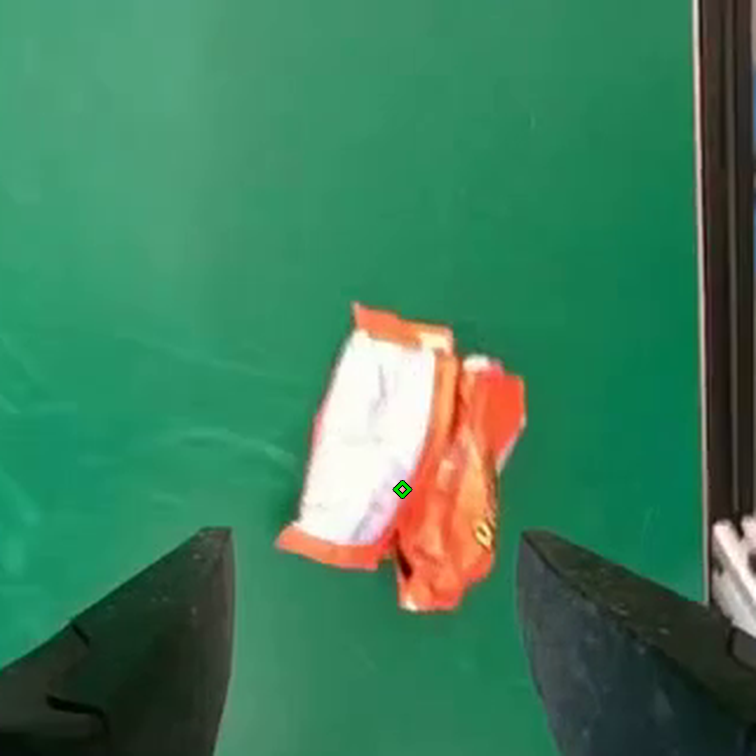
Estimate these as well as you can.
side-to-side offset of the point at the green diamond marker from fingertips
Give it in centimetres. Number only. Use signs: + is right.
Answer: 1.6
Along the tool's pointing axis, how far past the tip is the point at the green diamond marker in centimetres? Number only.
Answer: 10.6
